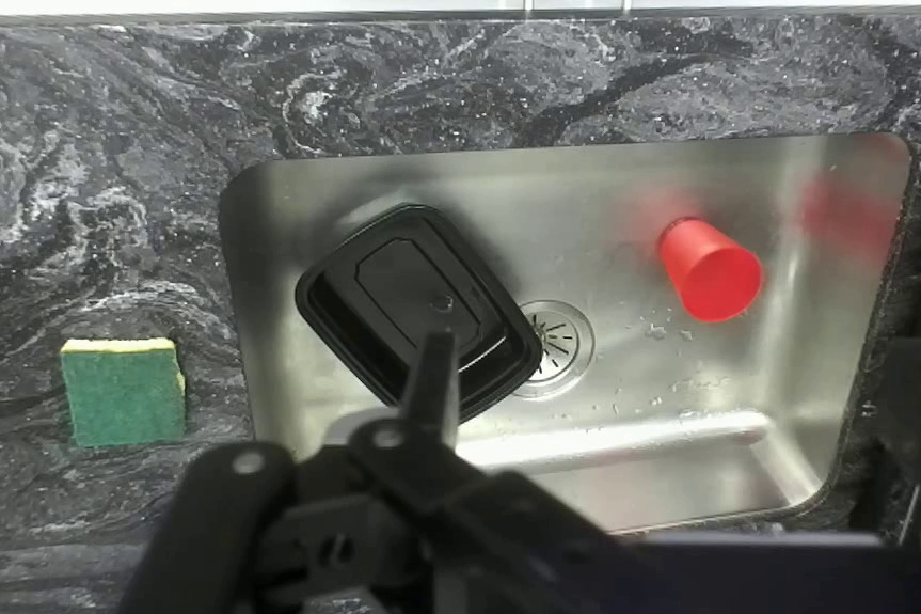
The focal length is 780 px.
Prompt: width of the sponge near (x=127, y=396), in millimeters?
Response: 77 mm

Prompt: Which is the far one, the steel sink near (x=594, y=213) or the sponge near (x=127, y=396)?
Response: the steel sink

Prompt: What's the z-distance of the counter near (x=60, y=178) from the camera, in millimeters?
Response: 479 mm

